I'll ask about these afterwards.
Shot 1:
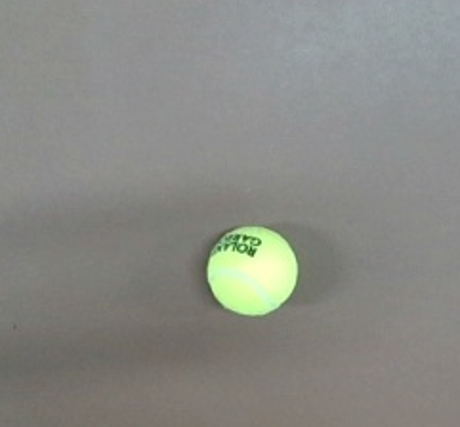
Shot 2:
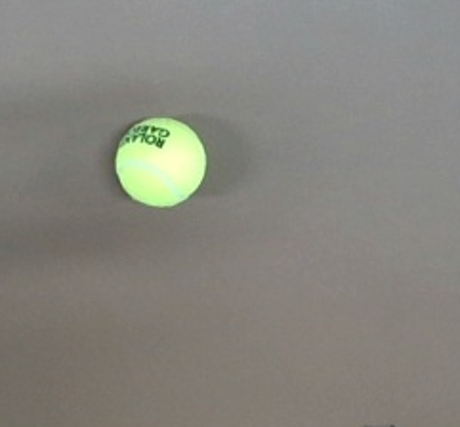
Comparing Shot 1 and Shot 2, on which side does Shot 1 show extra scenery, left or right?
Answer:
Left.
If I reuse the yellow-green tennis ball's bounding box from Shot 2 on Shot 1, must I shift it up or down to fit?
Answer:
Down.
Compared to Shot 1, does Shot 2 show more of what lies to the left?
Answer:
No.
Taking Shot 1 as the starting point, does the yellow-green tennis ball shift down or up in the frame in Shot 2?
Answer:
Up.
